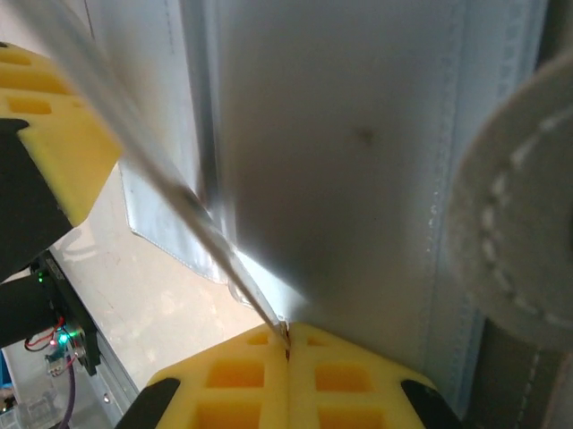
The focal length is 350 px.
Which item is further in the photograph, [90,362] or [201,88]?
[90,362]

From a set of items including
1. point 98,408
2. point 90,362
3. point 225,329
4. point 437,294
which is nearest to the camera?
point 437,294

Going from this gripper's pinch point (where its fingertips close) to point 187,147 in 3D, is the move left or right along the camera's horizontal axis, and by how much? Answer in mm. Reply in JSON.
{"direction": "left", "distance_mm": 29}

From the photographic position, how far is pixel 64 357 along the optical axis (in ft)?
1.227

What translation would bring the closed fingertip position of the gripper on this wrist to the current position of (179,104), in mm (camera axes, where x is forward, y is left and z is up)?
(2, 30, 64)

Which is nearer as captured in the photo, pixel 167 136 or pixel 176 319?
pixel 167 136

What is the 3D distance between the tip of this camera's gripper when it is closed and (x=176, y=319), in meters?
0.088

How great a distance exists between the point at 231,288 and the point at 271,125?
0.205 feet

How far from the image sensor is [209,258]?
0.115 meters

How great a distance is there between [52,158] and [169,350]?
12.4 centimetres

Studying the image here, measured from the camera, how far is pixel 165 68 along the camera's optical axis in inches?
3.78

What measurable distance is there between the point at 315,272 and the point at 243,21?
5.6cm

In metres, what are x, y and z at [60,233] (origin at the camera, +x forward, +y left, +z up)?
(0.108, 0.070, -0.006)

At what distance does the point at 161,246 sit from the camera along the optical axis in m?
0.139

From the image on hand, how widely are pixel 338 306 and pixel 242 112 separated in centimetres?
4.9

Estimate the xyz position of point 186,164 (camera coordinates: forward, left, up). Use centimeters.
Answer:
(10.2, 2.8, 1.5)

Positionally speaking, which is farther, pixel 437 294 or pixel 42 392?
pixel 42 392

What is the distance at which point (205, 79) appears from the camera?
0.087m

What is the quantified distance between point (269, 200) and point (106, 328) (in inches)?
10.04

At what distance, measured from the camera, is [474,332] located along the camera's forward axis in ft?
0.193

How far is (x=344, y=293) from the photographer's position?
0.076 meters

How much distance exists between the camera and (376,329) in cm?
7.3

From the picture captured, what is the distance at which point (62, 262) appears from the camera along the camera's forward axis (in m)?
0.356

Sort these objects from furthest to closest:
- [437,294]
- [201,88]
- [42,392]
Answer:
[42,392], [201,88], [437,294]

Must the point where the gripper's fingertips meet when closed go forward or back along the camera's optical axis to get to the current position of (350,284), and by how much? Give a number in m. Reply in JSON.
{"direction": "back", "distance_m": 0.020}

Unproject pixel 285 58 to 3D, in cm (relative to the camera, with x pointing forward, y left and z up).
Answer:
(6.8, 0.0, 3.0)
